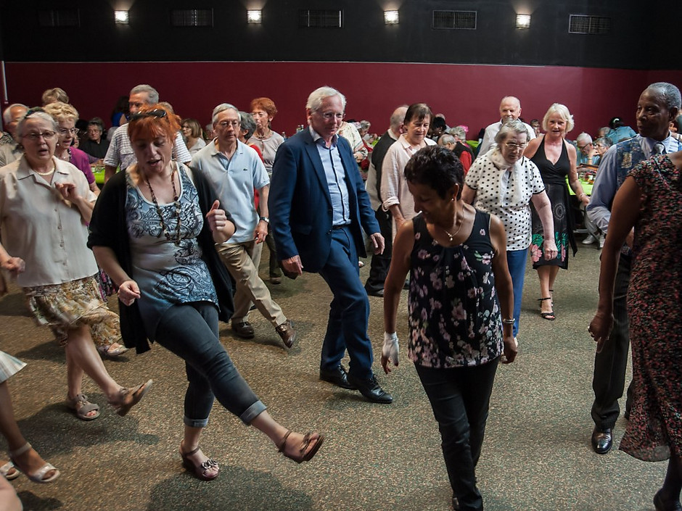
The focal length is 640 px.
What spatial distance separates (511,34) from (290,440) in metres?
13.8

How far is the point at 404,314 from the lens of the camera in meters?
5.26

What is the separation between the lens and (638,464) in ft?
9.56

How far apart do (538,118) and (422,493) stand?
44.1 ft

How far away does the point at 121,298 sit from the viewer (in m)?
2.44

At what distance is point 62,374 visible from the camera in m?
4.06

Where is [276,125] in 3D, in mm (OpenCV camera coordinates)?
(-1473, -2980, 14734)

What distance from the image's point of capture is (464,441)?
225 cm

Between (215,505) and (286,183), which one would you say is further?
(286,183)

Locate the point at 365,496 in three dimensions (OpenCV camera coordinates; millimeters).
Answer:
(102, 1007, 2684)

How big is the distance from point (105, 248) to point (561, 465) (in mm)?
2190

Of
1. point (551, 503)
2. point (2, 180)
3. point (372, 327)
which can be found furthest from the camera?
point (372, 327)

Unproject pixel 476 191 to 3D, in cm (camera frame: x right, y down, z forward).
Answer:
(81, -38, 386)

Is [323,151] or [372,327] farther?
[372,327]

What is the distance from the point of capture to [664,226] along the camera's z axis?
2109mm

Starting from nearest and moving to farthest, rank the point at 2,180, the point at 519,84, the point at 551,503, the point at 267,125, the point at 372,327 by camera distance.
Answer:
the point at 551,503 < the point at 2,180 < the point at 372,327 < the point at 267,125 < the point at 519,84

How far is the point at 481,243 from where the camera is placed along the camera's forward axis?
2.22m

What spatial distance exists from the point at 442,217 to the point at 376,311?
10.2 feet

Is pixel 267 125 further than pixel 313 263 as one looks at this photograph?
Yes

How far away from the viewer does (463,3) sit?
14.2m

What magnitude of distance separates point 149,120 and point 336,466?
1.70m

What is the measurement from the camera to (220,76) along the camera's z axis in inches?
562

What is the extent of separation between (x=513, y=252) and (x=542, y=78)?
39.1 feet
